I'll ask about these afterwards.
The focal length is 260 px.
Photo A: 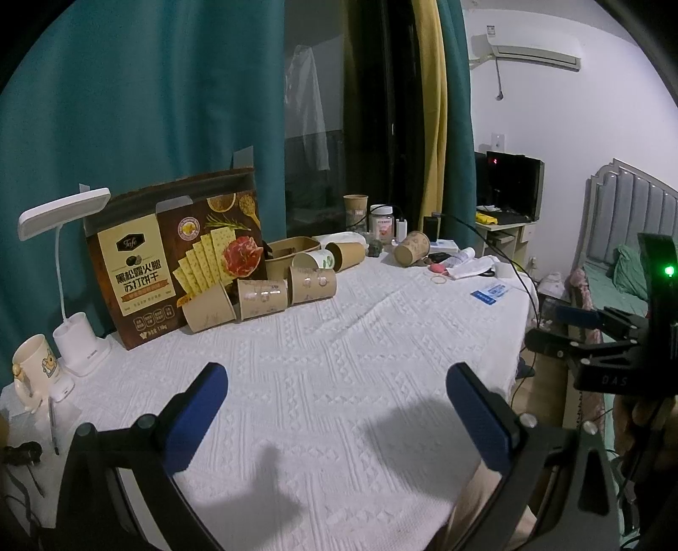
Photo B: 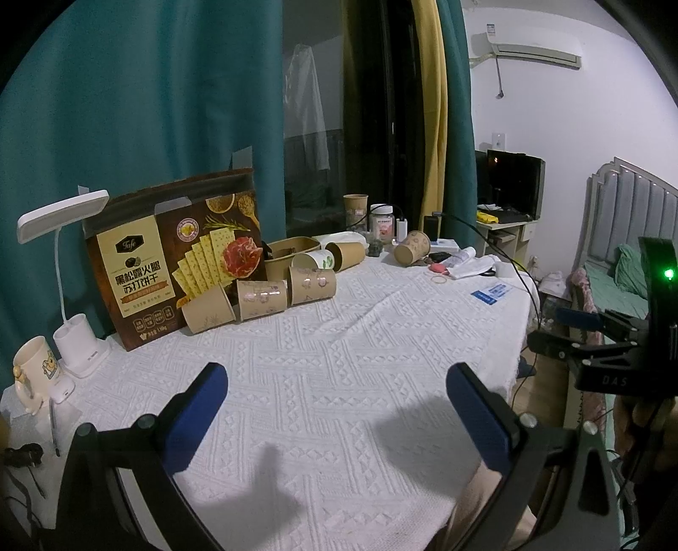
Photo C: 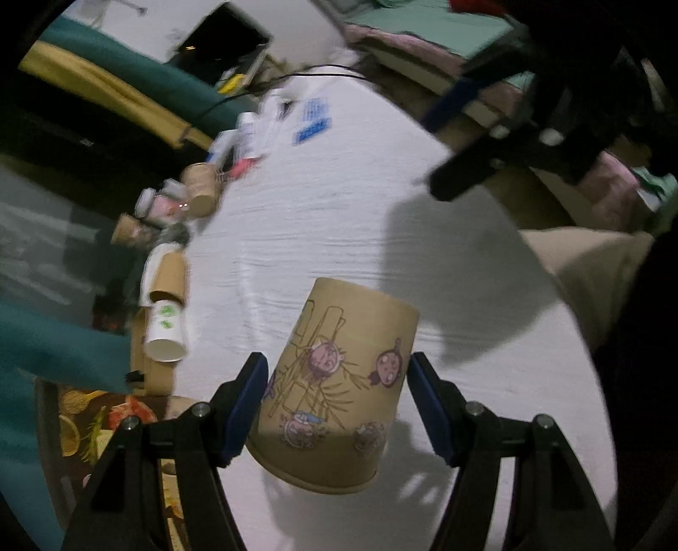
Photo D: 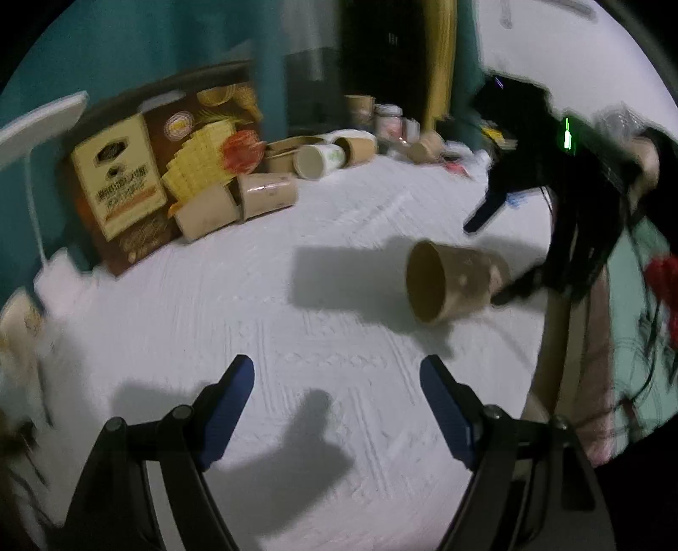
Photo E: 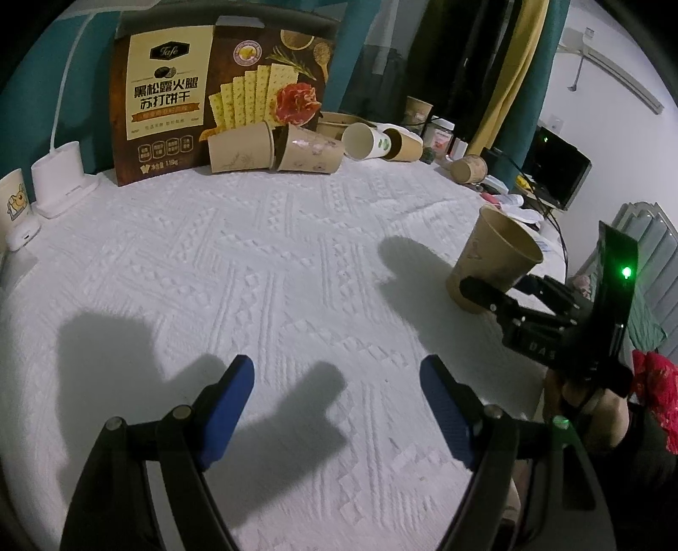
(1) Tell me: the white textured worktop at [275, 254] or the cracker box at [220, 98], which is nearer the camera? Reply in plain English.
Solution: Of the white textured worktop at [275, 254] and the cracker box at [220, 98], nearest the camera position is the white textured worktop.
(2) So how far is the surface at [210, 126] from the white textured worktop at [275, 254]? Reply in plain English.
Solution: The Euclidean distance from the surface at [210, 126] to the white textured worktop at [275, 254] measures 238 mm.
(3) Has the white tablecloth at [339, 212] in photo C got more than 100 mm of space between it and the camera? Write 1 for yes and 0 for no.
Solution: 1
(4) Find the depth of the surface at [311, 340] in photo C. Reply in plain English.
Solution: The surface at [311, 340] in photo C is at a depth of 100 mm.
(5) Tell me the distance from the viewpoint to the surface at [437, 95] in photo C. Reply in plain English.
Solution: Judging by eye, the surface at [437, 95] in photo C is 1065 mm from the camera.
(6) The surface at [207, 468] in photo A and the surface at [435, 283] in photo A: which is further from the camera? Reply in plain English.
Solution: Checking the surface at [207, 468] in photo A against the surface at [435, 283] in photo A, the farther from the camera turns out to be the surface at [435, 283] in photo A.
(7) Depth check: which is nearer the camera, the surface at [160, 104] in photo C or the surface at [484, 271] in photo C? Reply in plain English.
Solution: Between the surface at [160, 104] in photo C and the surface at [484, 271] in photo C, the one closer to the camera is the surface at [484, 271] in photo C.
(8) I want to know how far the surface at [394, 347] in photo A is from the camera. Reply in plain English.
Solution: Seen from the camera, the surface at [394, 347] in photo A lies at a depth of 373 mm.
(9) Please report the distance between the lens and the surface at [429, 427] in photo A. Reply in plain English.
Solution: The distance between the camera and the surface at [429, 427] in photo A comes out to 246 mm.
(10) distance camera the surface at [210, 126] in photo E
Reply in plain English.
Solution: The range from the camera to the surface at [210, 126] in photo E is 280 mm.
